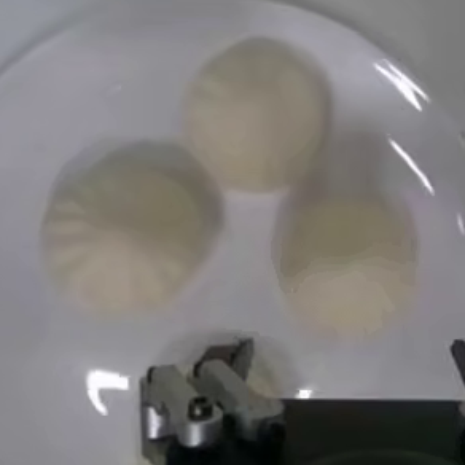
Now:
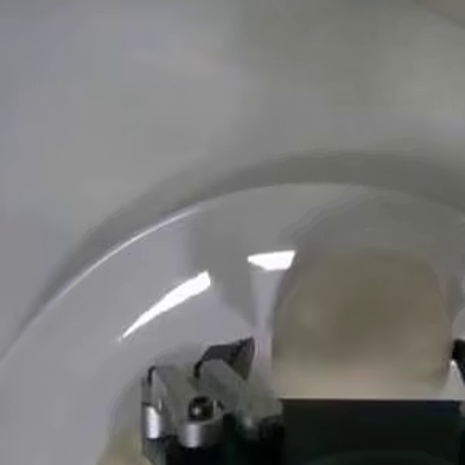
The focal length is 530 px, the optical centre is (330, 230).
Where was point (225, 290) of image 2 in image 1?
[137, 89]
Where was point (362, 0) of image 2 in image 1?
out of view
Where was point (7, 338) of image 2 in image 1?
out of view
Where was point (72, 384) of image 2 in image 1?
[7, 168]
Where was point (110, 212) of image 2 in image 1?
[26, 34]
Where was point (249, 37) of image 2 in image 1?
out of view
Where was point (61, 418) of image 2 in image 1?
out of view
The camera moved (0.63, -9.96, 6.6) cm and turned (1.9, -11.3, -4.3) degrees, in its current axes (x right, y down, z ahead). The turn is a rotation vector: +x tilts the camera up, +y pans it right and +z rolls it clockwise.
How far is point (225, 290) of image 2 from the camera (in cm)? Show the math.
Match in image 1: (137, 89)
Lens distortion: small
With the camera's turn undone = (137, 89) rotated by (-1.9, 11.3, 4.3) degrees = (259, 104)
Shift in y = 104 − 290 = -186 px
Pixels from centre = 104 − 230 = -126 px
Depth = (focal length × move down − pixels from centre × move ahead) ÷ shift = (530 × (-9.96) − (-126) × 6.6) ÷ (-186) = (-5278.8 − (-831.6)) ÷ (-186) = -4447.2 ÷ (-186) = 23.9 cm
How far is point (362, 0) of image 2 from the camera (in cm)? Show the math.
Match in image 1: out of view, so can't triangulate
Depth ≈ 26.7 cm
